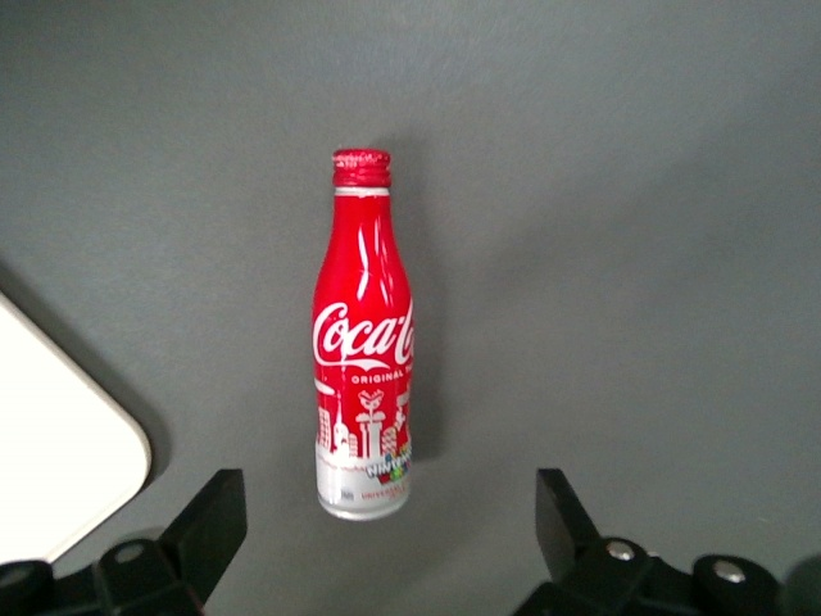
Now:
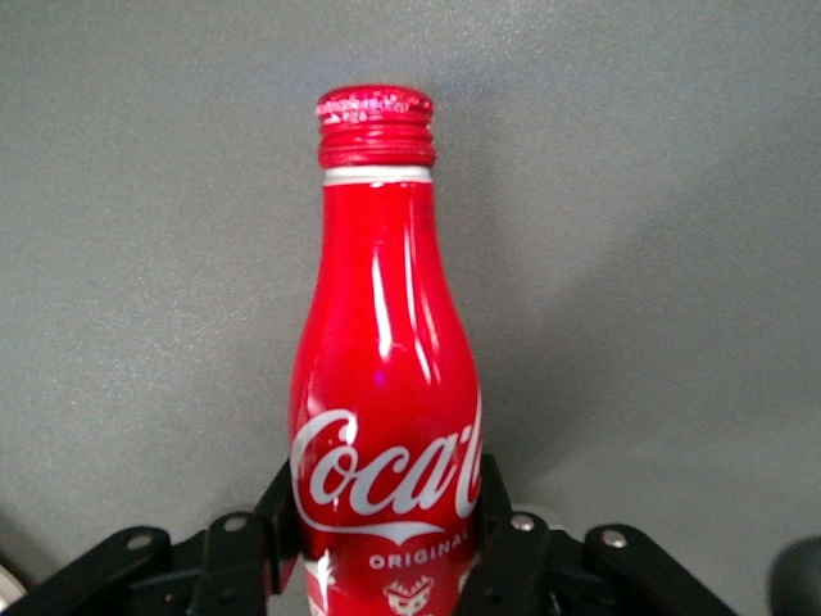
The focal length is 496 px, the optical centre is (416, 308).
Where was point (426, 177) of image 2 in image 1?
[386, 192]
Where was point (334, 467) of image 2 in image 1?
[336, 331]
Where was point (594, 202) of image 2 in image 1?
[481, 205]
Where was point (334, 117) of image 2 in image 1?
[341, 163]
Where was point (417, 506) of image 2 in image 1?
[375, 352]
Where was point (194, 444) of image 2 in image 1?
[250, 342]
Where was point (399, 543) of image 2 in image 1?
[366, 370]
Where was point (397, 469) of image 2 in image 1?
[366, 332]
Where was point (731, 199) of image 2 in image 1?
[555, 205]
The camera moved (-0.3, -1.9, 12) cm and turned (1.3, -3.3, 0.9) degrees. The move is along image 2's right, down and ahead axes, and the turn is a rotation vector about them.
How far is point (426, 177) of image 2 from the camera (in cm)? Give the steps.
In image 1: (386, 192)
Lens distortion: small
With the camera's turn undone = (386, 192) rotated by (-1.3, 3.3, -0.9) degrees = (413, 204)
Disparity in y = 204 - 177 = 27 px
Pixels from centre = 204 - 308 = -104 px
Depth = (focal length * move down - pixels from centre * move ahead) / disparity = (496 * (-1.9) - (-104) * 12) / 27 = (-942.4 - (-1248)) / 27 = 305.6 / 27 = 11.3 cm
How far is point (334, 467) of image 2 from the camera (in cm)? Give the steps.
In image 1: (336, 331)
Lens distortion: small
With the camera's turn undone = (336, 331) rotated by (-1.3, 3.3, -0.9) degrees = (365, 343)
Disparity in y = 343 - 467 = -124 px
Pixels from centre = 343 - 308 = 35 px
Depth = (focal length * move down - pixels from centre * move ahead) / disparity = (496 * (-1.9) - 35 * 12) / (-124) = (-942.4 - 420) / (-124) = -1362.4 / (-124) = 11.0 cm
